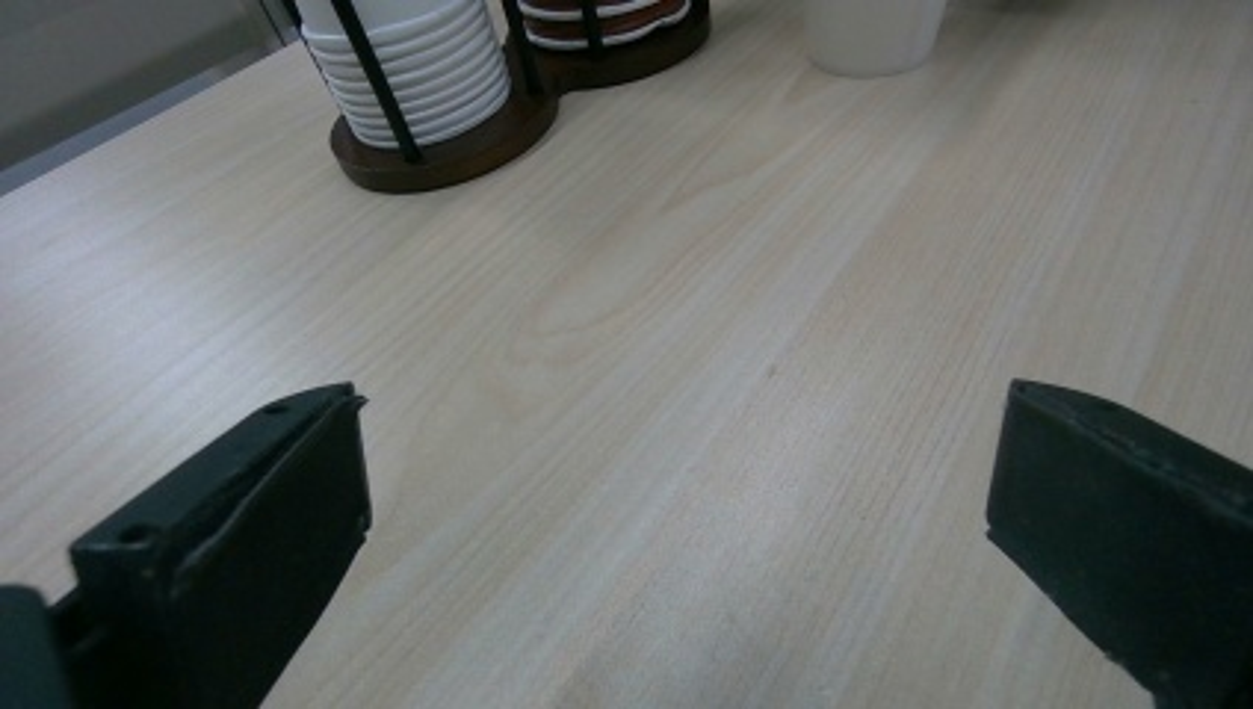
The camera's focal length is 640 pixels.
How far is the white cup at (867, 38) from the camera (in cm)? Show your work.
Actual size ≈ 5.2 cm
Edges: (808, 38), (935, 38)
Apparent size = 935 − 808 = 127 px
Depth = focal length × actual size / apparent size = 640 × 5.2 / 127 = 26.2 cm
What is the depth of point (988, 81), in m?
0.26
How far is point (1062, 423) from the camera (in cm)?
7.3
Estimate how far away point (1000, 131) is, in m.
0.24
